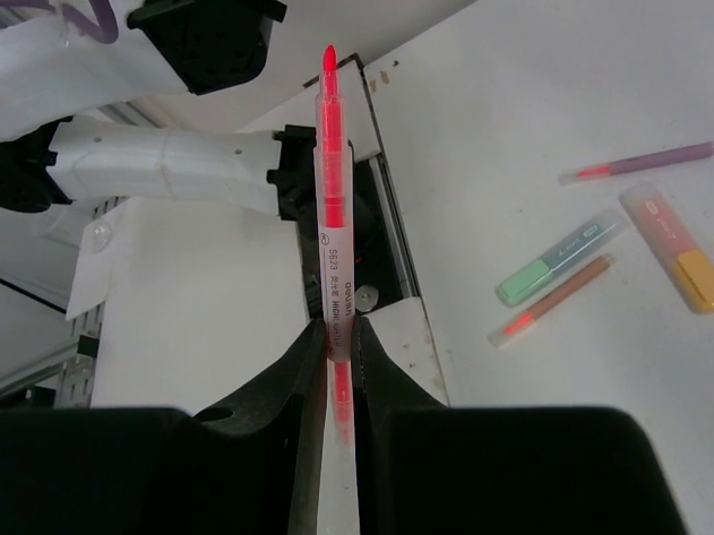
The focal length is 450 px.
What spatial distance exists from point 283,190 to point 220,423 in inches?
13.11

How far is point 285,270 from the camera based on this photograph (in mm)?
548

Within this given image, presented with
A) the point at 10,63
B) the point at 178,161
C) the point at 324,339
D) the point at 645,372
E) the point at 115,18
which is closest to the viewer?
the point at 324,339

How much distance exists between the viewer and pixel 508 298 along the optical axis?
389 mm

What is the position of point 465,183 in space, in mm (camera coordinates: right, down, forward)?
(114, -88, 470)

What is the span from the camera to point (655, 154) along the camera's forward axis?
0.378m

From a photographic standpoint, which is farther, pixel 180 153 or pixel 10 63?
pixel 180 153

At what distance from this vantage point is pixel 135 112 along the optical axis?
2.068ft

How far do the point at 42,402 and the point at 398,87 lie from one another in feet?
2.314

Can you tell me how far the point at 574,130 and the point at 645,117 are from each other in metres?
0.059

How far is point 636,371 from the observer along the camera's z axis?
32.6 centimetres

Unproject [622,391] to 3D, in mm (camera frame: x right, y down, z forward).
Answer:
(196, 92, 326)

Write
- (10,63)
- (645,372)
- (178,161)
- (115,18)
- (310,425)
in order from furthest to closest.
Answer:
(178,161) > (645,372) > (10,63) > (115,18) > (310,425)

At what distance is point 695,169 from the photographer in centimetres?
36.4

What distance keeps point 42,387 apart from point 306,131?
0.627m

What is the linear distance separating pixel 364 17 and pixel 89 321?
0.629 metres

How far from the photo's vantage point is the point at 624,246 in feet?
1.203

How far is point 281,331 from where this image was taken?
1.675 feet

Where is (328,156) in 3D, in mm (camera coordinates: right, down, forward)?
(-7, -28, 113)

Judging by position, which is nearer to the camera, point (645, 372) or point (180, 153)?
point (645, 372)

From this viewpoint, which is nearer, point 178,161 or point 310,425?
point 310,425

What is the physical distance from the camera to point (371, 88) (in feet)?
2.004

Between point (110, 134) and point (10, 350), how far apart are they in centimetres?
100.2
